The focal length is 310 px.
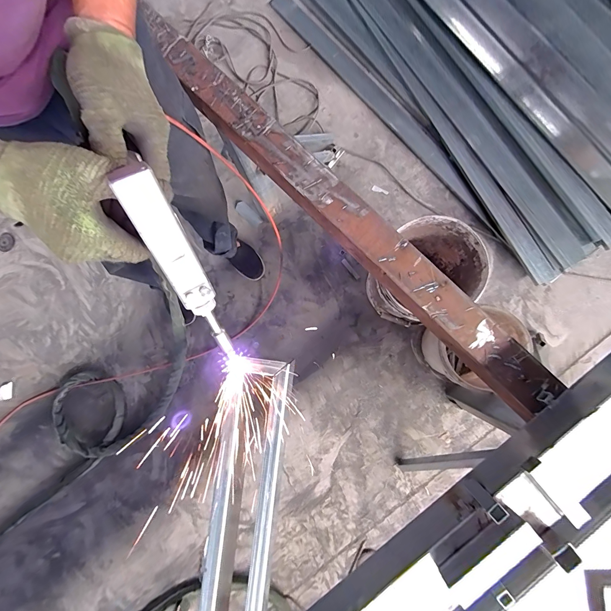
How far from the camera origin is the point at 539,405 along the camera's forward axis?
570 millimetres

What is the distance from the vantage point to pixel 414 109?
1.29 m

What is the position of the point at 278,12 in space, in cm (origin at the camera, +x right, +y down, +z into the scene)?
(-12.4, -132.0, 136.6)

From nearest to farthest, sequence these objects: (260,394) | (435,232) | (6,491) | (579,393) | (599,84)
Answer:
(260,394)
(579,393)
(435,232)
(599,84)
(6,491)

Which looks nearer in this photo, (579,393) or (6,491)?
(579,393)

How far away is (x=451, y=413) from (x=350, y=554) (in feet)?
2.04

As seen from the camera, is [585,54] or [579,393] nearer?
[579,393]

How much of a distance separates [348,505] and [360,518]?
0.06 metres

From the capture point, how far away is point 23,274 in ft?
4.31

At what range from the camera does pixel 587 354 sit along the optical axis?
115.9cm

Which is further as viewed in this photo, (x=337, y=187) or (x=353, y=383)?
(x=353, y=383)

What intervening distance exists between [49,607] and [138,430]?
734 mm

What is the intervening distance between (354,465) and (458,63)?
1.61 metres

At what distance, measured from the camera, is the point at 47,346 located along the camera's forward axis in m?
1.28

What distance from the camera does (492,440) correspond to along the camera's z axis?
1153mm

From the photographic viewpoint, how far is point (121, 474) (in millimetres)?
1218

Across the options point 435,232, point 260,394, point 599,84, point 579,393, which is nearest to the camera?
point 260,394

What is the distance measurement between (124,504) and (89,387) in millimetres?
479

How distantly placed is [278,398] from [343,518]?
1.01 meters

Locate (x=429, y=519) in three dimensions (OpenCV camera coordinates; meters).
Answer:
(0.198, 0.344, 0.508)

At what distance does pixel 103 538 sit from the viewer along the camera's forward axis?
1189 millimetres

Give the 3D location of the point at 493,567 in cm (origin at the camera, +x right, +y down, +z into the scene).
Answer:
(25.1, 35.1, 42.8)

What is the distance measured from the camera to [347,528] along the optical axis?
114.1cm
